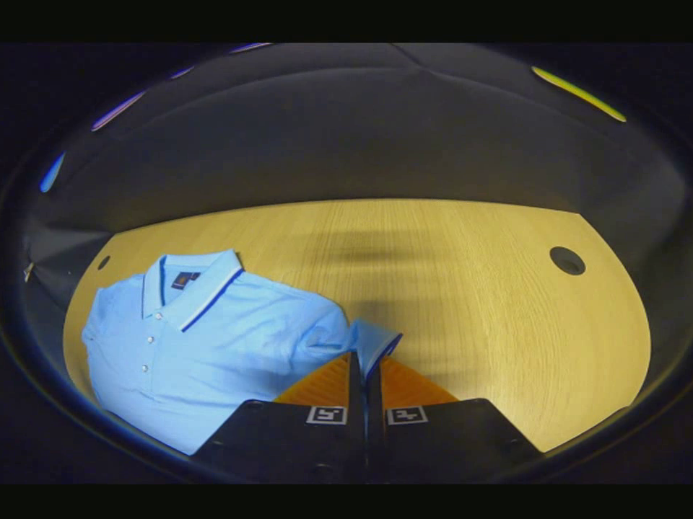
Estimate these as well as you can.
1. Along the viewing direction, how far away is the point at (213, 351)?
approx. 179 millimeters
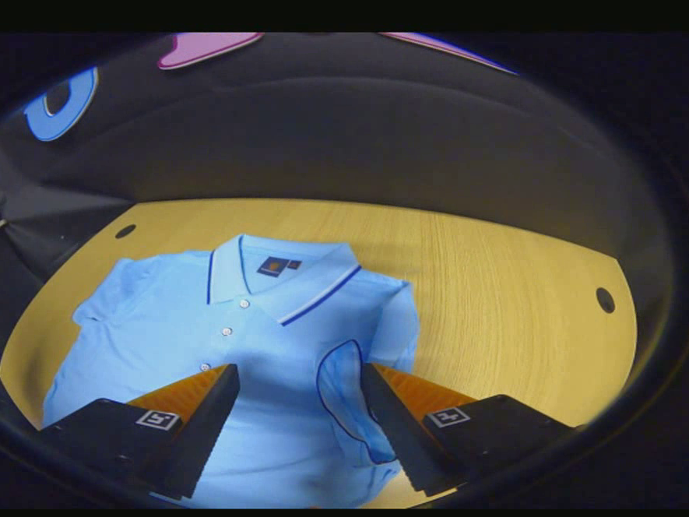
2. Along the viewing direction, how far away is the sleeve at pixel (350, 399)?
approx. 162 millimeters
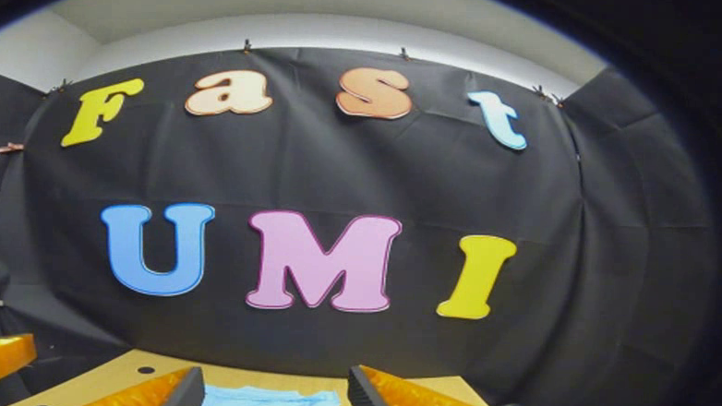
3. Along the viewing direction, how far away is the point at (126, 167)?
approx. 586 millimeters
